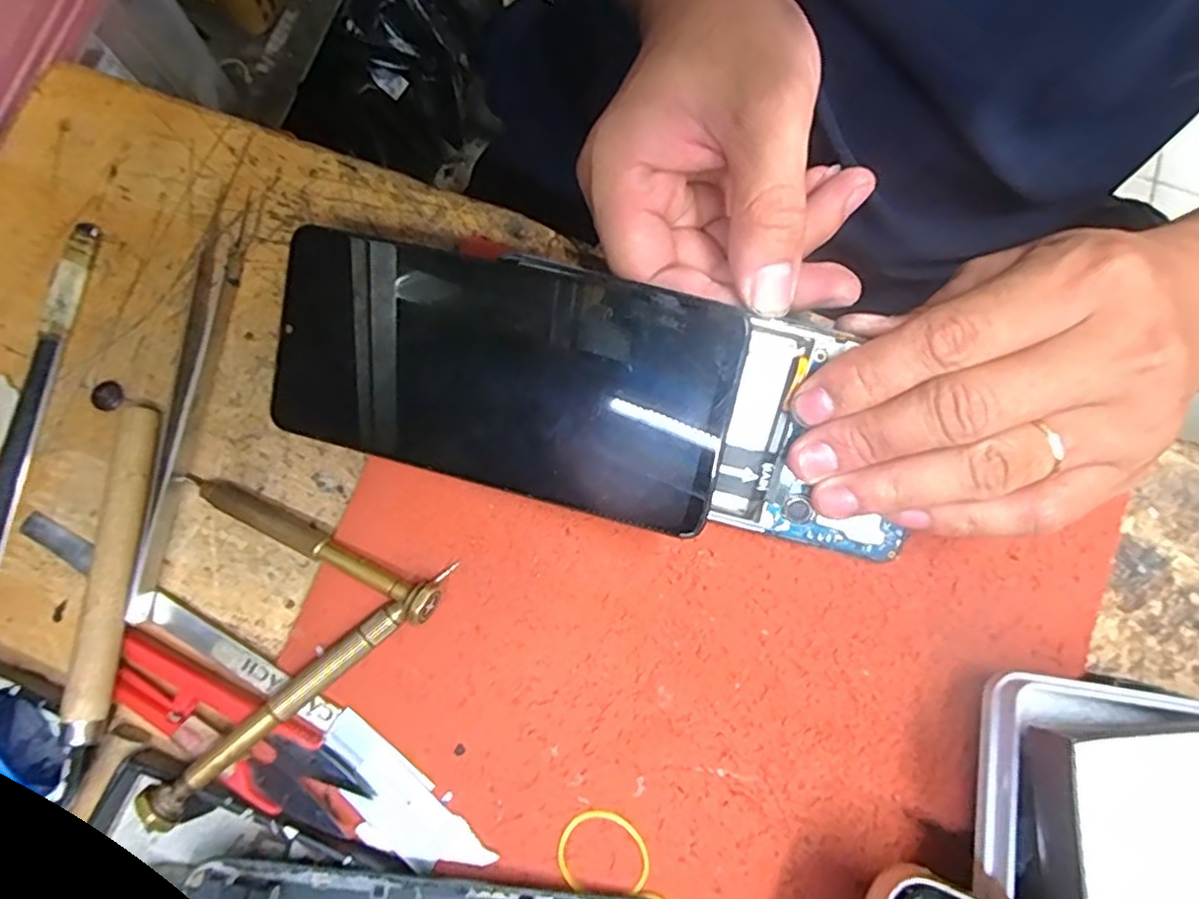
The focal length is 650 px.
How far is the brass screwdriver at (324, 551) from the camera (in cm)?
21.8
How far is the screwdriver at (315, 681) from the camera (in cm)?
20.5
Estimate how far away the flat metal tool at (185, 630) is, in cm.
21.7
